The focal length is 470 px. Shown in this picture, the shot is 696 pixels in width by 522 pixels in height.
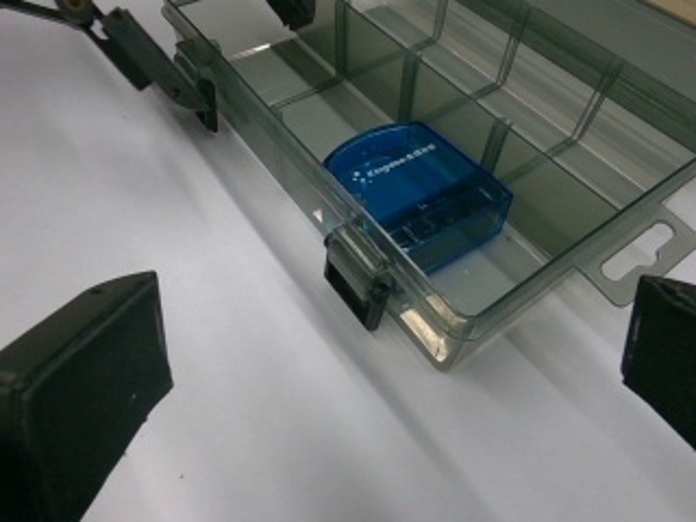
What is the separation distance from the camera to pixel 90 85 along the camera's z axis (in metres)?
0.23

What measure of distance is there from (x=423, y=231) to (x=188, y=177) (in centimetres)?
10.6

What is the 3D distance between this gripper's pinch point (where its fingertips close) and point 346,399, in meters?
0.05

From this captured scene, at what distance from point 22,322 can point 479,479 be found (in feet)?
0.52

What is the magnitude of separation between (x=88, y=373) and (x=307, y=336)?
100 mm

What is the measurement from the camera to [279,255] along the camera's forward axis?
179 mm

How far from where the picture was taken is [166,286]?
0.564ft

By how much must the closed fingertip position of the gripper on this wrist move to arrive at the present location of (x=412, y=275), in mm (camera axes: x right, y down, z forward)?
(7, -3, 15)

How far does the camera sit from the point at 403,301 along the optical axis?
0.14m

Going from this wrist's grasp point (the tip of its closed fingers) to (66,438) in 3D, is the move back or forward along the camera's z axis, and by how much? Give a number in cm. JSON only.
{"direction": "back", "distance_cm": 5.2}

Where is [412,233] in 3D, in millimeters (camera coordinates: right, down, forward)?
(21, -9, 155)

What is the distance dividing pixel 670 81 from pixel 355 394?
0.23 m

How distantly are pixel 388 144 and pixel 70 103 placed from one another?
157 mm

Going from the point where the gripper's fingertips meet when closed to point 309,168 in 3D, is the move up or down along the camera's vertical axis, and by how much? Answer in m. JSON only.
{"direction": "up", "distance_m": 0.037}

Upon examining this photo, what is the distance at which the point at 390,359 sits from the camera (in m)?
0.16

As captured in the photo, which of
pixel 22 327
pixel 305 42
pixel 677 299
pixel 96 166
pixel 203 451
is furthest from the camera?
pixel 305 42

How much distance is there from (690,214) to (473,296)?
4.16 inches

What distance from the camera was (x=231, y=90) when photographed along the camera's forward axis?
185mm

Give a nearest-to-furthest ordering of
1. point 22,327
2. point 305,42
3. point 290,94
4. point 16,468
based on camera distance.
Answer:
point 16,468, point 22,327, point 290,94, point 305,42

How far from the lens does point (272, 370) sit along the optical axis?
0.507 ft

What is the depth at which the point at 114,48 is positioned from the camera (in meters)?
0.16

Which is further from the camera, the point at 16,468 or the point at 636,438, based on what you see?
the point at 636,438

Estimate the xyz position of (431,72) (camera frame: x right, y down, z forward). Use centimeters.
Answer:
(3.2, -7.2, 18.0)

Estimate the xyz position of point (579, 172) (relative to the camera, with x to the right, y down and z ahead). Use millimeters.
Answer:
(101, -38, 204)

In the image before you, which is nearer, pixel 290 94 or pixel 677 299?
pixel 677 299

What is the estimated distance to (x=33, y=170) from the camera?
0.20 m

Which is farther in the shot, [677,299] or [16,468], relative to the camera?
[677,299]
